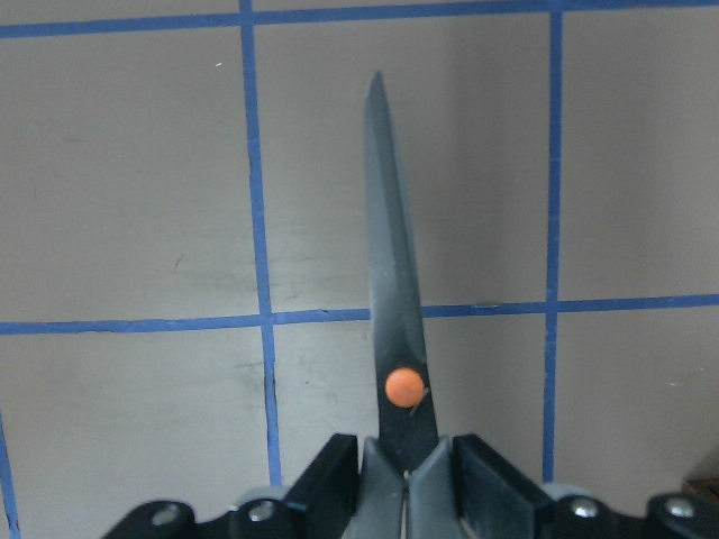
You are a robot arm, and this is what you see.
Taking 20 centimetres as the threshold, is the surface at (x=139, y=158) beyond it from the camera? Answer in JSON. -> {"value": true}
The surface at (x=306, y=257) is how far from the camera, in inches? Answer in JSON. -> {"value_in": 17}
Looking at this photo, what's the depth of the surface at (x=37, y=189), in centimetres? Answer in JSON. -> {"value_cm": 42}
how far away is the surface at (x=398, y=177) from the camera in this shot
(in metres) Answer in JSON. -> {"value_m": 0.15}
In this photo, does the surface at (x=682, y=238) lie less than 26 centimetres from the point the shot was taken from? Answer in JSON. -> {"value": false}
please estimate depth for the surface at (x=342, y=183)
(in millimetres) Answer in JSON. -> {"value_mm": 423}
